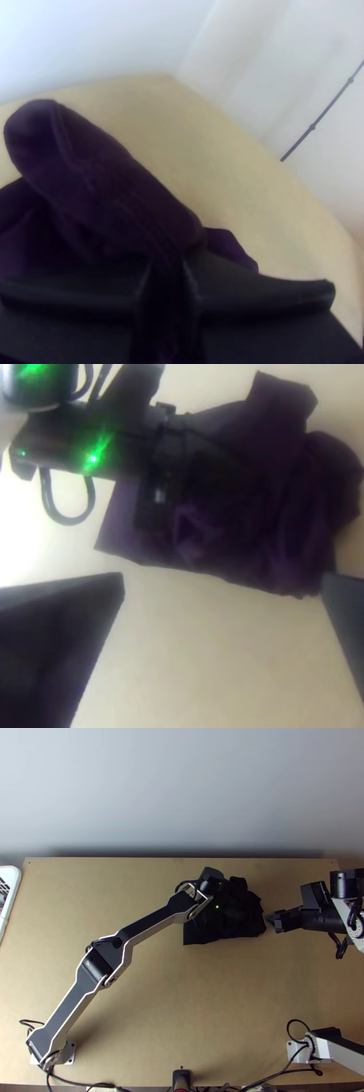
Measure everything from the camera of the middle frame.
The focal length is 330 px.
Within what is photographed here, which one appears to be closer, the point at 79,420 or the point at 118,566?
the point at 79,420

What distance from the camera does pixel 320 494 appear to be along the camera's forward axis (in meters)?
0.27

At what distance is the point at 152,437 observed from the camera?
0.776 feet

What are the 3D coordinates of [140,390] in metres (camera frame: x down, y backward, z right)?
(-0.111, -0.222, -0.033)

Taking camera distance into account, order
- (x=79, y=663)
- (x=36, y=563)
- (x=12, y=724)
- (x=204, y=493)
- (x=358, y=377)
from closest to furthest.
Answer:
1. (x=12, y=724)
2. (x=79, y=663)
3. (x=204, y=493)
4. (x=358, y=377)
5. (x=36, y=563)

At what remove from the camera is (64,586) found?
78mm

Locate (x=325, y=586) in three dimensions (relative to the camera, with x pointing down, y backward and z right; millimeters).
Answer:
(14, -100, 46)

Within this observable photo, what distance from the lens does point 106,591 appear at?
0.320 ft

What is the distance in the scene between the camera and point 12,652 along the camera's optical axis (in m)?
0.06

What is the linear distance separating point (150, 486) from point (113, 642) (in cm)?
20.1

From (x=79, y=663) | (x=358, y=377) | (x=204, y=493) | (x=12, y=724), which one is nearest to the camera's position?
(x=12, y=724)

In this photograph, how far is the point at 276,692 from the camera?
11.17 inches

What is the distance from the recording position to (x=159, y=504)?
0.826 ft

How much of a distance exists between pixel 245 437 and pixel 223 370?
0.24 meters

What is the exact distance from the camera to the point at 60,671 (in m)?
0.07

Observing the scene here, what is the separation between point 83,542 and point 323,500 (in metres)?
0.29

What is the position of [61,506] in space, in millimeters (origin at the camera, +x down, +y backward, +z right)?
(-53, -459, -175)

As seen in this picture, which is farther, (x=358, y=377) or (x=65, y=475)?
(x=65, y=475)

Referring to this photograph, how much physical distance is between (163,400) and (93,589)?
422mm

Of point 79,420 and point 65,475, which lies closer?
point 79,420

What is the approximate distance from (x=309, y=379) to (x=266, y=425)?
0.19 meters

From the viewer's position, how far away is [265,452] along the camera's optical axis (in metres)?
0.25

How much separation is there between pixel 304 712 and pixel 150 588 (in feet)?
0.67
